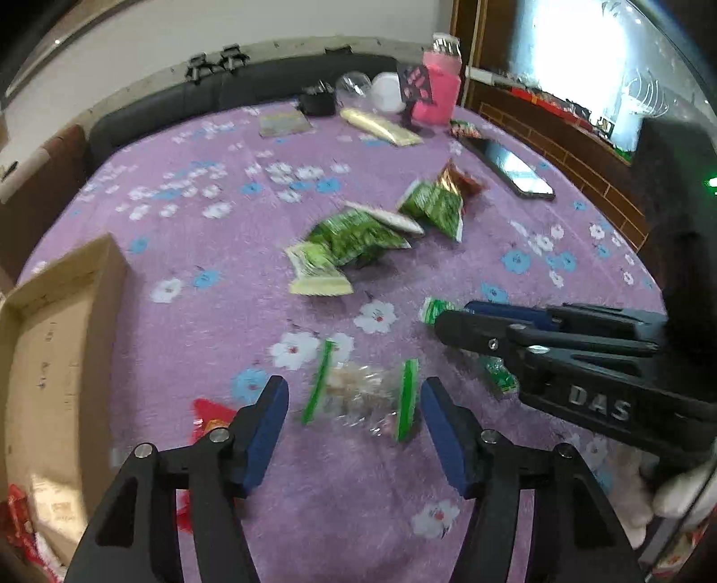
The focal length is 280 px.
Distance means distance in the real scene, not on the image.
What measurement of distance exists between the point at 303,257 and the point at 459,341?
4.18 inches

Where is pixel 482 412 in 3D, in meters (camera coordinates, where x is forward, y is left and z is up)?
(0.127, -0.068, -0.055)

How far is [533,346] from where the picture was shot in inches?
3.01

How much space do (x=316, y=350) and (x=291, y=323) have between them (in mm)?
23

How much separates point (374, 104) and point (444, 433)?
20.74 inches

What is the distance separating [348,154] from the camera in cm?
29.4

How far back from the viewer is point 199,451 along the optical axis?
63 millimetres

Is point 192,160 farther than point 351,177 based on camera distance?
Yes

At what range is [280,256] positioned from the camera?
7.37 inches

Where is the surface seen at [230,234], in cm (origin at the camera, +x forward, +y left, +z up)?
(20.0, 10.0, 6.0)

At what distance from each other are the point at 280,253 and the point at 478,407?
161mm

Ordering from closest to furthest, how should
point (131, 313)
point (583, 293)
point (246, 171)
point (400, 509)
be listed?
point (400, 509) → point (131, 313) → point (583, 293) → point (246, 171)

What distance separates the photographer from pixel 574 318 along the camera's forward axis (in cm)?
11.0

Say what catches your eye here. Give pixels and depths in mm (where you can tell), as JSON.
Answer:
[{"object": "purple flowered tablecloth", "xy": [202, 251], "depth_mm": 188}, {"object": "open cardboard box", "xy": [49, 359]}]

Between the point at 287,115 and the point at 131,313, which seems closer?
the point at 131,313

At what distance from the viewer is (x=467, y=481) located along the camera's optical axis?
5.9 cm

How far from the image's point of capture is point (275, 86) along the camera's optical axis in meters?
0.961

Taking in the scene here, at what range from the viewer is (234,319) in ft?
0.509
